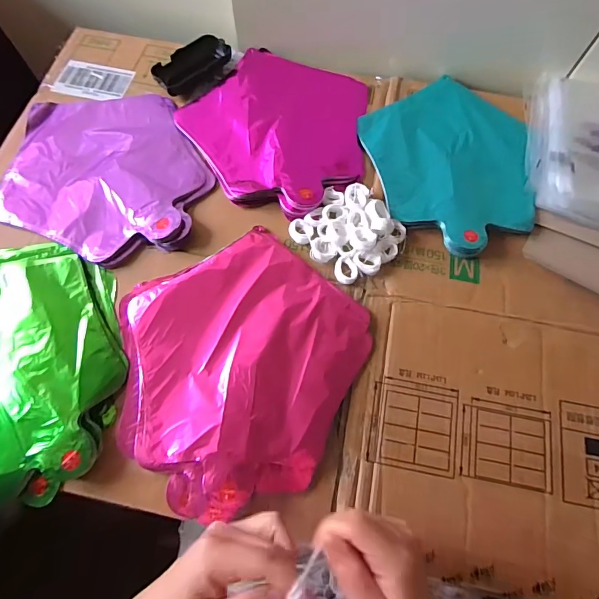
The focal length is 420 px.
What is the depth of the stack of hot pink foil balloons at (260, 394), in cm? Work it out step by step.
Opposite edges: (238, 239), (236, 515)
Physical span ≈ 27.3 cm
Span in pixels = √((238 − 236)² + (515 − 239)²) = 276 px
Distance from the camera = focal length × physical span ÷ span in pixels = 420 × 27.3 ÷ 276 = 41.5 cm
